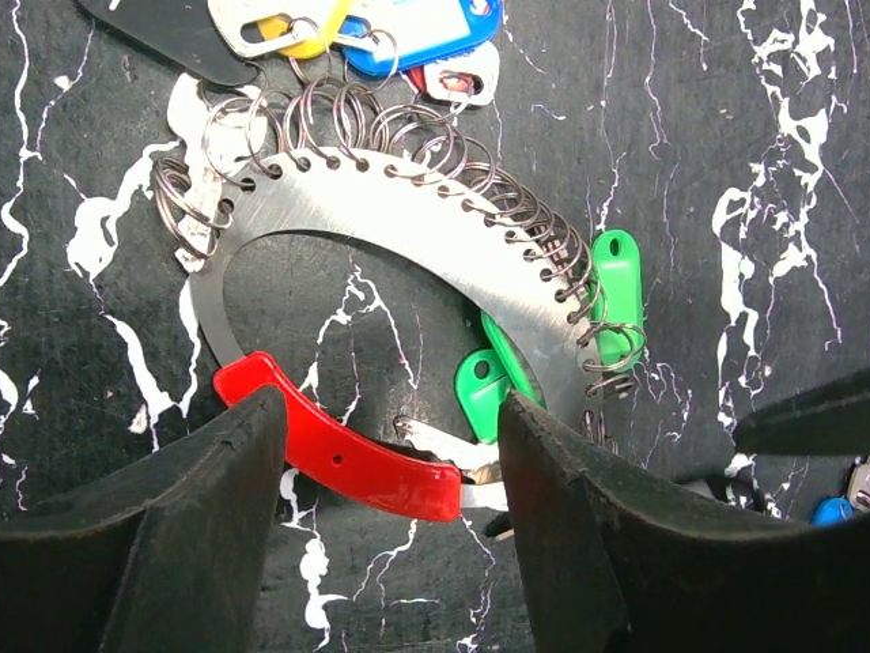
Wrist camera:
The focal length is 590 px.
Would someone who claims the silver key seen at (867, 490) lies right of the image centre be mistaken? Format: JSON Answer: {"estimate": "no"}
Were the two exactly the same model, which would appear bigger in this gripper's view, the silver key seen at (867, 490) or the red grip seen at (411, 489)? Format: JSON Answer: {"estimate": "the red grip"}
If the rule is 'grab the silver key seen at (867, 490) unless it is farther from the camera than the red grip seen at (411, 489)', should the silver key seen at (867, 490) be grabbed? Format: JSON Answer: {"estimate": "no"}
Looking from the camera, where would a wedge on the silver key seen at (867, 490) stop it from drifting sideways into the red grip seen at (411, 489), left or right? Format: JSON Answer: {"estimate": "left"}
